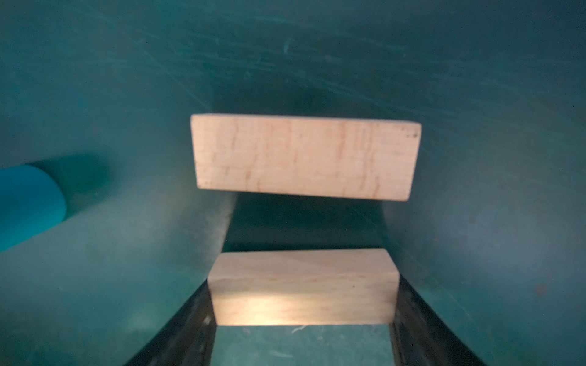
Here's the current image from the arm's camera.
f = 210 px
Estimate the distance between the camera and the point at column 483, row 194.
Roughly 8.3 centimetres
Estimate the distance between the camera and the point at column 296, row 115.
Roughly 8.0 centimetres
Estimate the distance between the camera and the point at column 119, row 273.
Roughly 10.7 centimetres
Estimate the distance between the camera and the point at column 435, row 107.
Roughly 7.6 centimetres
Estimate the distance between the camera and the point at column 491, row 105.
Roughly 7.5 centimetres
